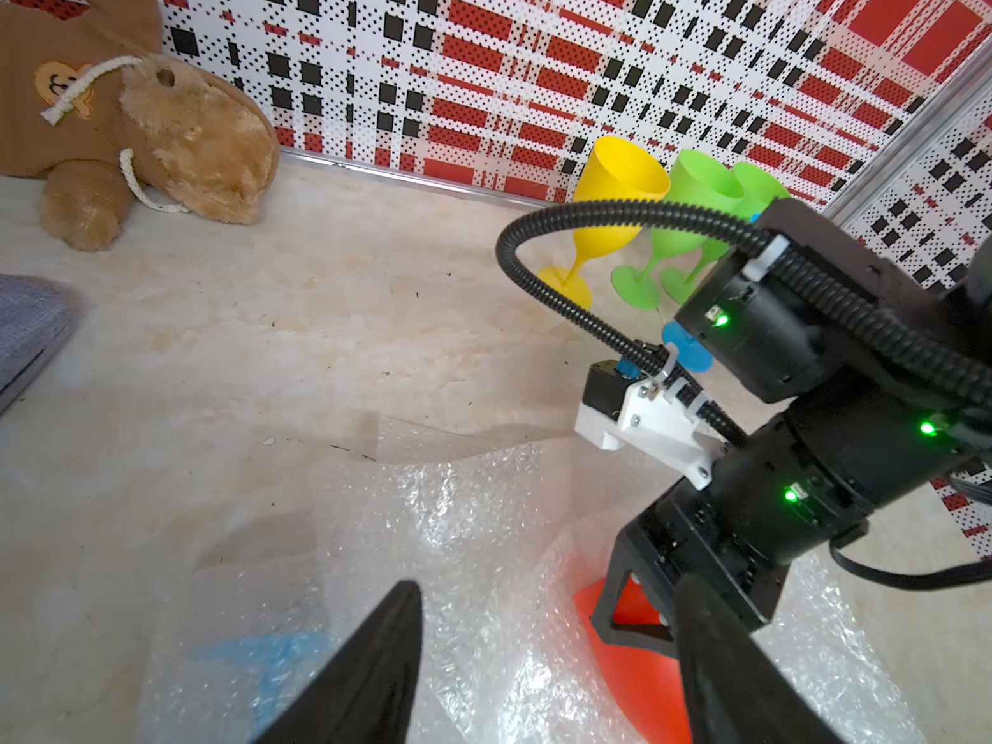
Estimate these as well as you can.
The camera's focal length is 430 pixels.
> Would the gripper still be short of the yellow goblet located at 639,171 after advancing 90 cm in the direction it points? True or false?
False.
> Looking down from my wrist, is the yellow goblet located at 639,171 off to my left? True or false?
False.
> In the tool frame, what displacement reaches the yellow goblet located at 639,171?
9.6 cm right / 4.8 cm up / 41.1 cm forward.
